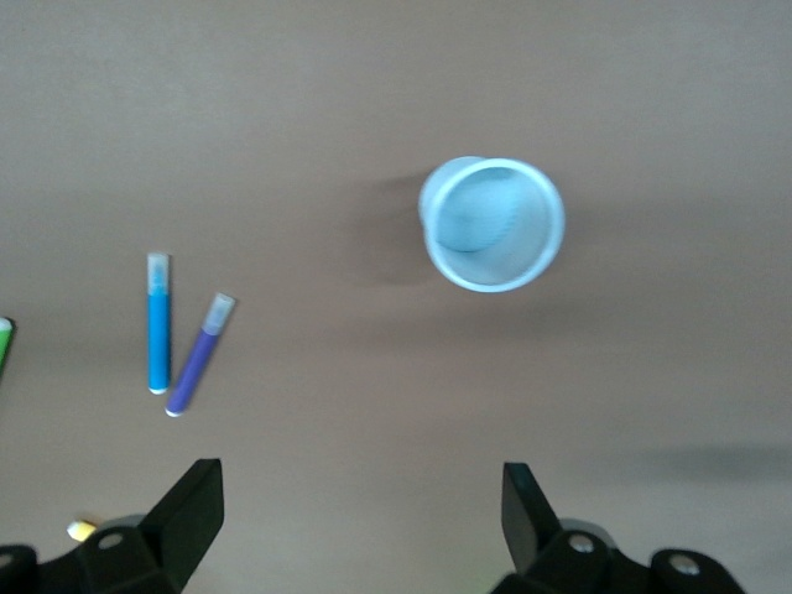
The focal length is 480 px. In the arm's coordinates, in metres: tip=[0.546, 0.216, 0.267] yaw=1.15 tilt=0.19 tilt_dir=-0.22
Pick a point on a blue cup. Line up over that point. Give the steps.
Blue cup: pixel (490, 210)
Spot straight below the gripper: (371, 273)
Offset right in the image ~ 0.103 m
Offset up in the image ~ 0.054 m
Image right, in the arm's axes = (cos(yaw), sin(yaw)) = (cos(1.15), sin(1.15)) = (0.408, 0.913)
Image up, in the arm's axes = (-sin(yaw), cos(yaw)) = (-0.913, 0.408)
Move = offset right * image right + offset up * image up = 0.103 * (0.408, 0.913) + 0.054 * (-0.913, 0.408) = (-0.007, 0.116) m
Goal = tip + move = (0.546, 0.216) + (-0.007, 0.116) = (0.539, 0.332) m
Length of the move = sqrt((-0.007)**2 + 0.116**2) = 0.116 m
Lined up already (within 0.02 m)? 0.116 >= 0.02, so no
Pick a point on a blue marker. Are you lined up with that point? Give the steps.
Blue marker: pixel (157, 260)
Spot straight below the gripper: (371, 273)
Offset right in the image ~ -0.182 m
Offset up in the image ~ 0.016 m
Image right, in the arm's axes = (cos(yaw), sin(yaw)) = (cos(1.15), sin(1.15)) = (0.408, 0.913)
Image up, in the arm's axes = (-sin(yaw), cos(yaw)) = (-0.913, 0.408)
Move = offset right * image right + offset up * image up = -0.182 * (0.408, 0.913) + 0.016 * (-0.913, 0.408) = (-0.089, -0.160) m
Goal = tip + move = (0.546, 0.216) + (-0.089, -0.160) = (0.457, 0.056) m
Length of the move = sqrt((-0.089)**2 + (-0.160)**2) = 0.183 m
Lined up (within 0.02 m)? 0.183 >= 0.02, so no
